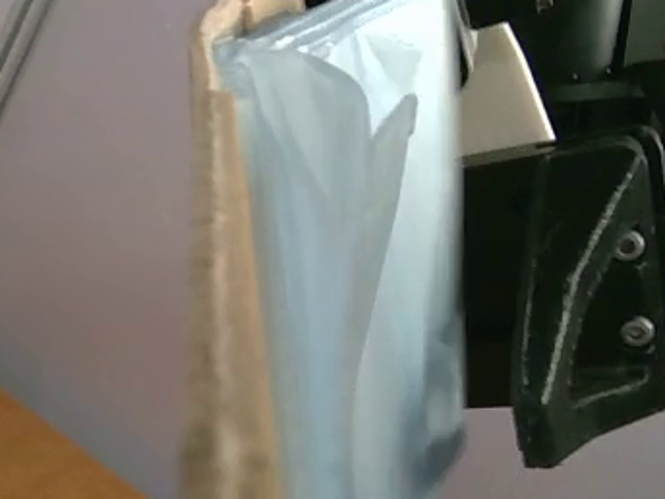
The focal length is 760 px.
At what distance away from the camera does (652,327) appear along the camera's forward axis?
185mm

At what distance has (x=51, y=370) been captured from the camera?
2.774ft

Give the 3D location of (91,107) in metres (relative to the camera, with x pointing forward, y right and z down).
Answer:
(0.831, -0.267, -0.157)

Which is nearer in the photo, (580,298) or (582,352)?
(580,298)

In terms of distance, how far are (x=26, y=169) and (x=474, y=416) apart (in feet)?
1.85

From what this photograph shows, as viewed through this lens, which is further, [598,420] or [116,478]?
[116,478]

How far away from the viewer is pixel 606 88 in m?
0.27

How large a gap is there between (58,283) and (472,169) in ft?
2.43

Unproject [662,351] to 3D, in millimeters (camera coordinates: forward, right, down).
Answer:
(186, 78, 25)

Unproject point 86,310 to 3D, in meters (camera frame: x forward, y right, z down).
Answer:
(0.836, -0.280, 0.069)

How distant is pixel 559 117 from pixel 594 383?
117 mm

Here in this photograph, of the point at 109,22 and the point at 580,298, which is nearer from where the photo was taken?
the point at 580,298

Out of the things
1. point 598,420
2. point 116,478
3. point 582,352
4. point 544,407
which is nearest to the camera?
point 544,407

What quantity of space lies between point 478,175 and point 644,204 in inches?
1.48

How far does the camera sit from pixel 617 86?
271mm

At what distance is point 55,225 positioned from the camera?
33.19 inches

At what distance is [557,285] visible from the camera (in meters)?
0.15

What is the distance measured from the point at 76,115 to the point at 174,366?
301 mm

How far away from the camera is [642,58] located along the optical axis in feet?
0.91

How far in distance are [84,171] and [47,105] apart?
87 mm

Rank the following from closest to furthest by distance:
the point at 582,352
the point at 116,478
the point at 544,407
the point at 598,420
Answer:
the point at 544,407, the point at 598,420, the point at 582,352, the point at 116,478

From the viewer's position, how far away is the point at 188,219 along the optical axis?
0.81 metres

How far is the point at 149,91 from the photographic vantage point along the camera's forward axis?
818mm
